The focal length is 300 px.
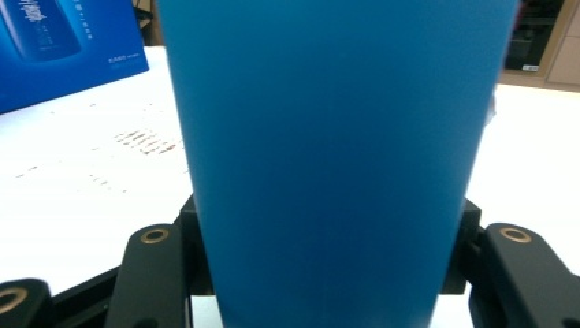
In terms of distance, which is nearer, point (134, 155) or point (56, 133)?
point (134, 155)

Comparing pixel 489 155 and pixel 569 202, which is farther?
pixel 489 155

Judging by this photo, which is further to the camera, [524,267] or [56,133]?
[56,133]

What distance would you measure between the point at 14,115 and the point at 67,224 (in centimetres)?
26.7

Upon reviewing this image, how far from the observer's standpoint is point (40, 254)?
0.16 metres

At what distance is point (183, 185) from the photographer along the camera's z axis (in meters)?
0.20

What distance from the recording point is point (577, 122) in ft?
0.78

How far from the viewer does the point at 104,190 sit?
0.20 m

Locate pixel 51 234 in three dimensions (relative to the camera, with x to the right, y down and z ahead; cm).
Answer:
(-13.7, 4.1, 17.0)

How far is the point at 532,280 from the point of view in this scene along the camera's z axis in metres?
0.06

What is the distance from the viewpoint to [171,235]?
74 mm

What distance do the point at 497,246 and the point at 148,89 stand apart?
421mm

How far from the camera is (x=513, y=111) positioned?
10.42 inches

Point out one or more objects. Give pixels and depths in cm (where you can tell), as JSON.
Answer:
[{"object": "blue bottle", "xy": [335, 149]}, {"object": "blue box", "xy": [62, 41], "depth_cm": 37.3}]

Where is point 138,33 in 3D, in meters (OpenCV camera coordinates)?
(-0.229, -0.198, 0.449)

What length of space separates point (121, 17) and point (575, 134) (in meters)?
0.53

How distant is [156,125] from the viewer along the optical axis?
11.51 inches

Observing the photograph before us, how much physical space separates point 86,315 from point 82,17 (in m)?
0.45
